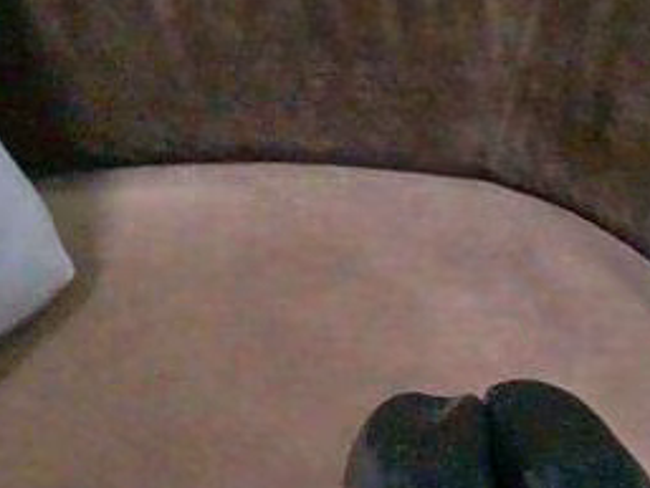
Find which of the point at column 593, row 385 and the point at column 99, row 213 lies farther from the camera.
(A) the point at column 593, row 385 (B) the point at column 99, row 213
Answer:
(B) the point at column 99, row 213
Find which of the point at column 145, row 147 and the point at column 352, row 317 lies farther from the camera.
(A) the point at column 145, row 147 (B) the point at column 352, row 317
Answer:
(A) the point at column 145, row 147
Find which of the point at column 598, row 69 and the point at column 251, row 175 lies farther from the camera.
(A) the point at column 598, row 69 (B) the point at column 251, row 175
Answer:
(B) the point at column 251, row 175
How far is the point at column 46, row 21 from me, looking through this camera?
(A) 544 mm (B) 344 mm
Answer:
(A) 544 mm
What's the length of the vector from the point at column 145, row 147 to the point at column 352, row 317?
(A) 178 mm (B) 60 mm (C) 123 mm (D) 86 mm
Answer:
(A) 178 mm
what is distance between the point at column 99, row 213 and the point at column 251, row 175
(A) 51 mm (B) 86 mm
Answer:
(B) 86 mm
